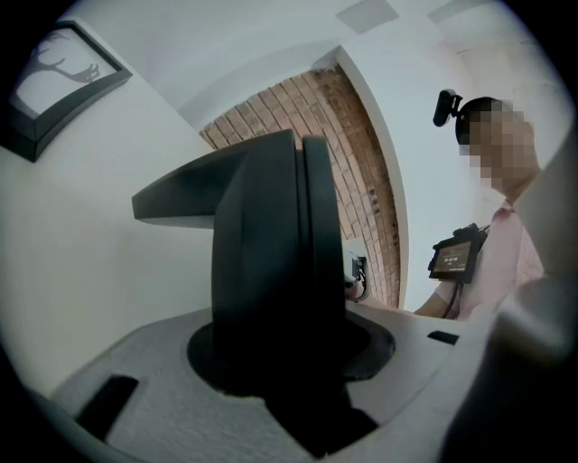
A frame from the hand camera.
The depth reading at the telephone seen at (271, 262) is 78mm.
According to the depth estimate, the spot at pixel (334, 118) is 538mm from the camera.
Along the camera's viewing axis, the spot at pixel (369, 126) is 559mm out.
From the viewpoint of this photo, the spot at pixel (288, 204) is 82mm away.
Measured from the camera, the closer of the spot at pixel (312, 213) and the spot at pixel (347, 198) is the spot at pixel (312, 213).
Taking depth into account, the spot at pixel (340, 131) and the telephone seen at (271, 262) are 754mm apart.
